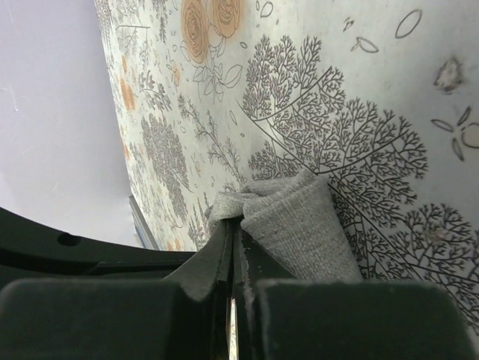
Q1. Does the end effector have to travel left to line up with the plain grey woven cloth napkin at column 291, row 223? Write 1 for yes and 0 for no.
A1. 0

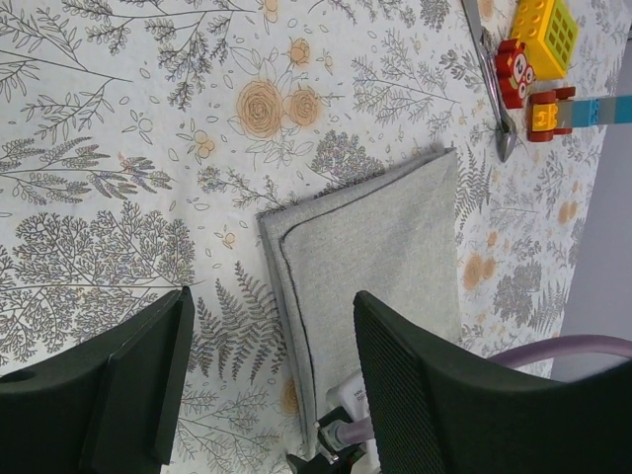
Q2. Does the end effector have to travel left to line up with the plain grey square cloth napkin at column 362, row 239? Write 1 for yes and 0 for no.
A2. 0

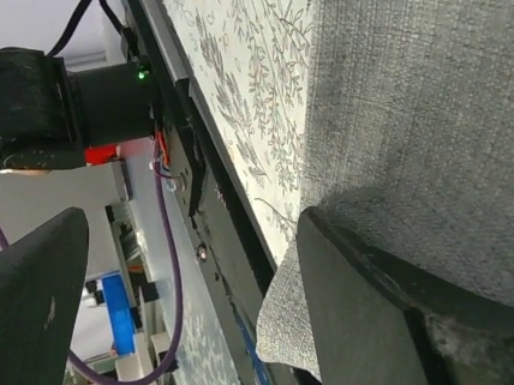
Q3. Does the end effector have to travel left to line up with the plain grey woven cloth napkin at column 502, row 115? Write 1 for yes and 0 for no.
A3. 0

